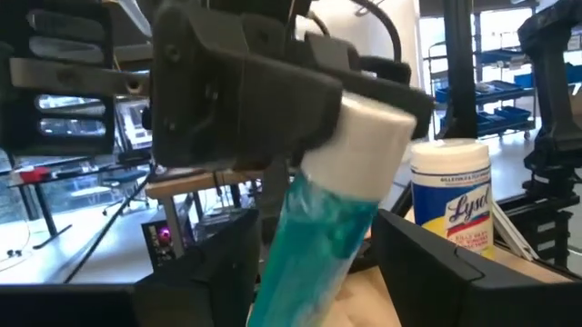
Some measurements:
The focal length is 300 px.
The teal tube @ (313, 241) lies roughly 4 cm from the fingertips.
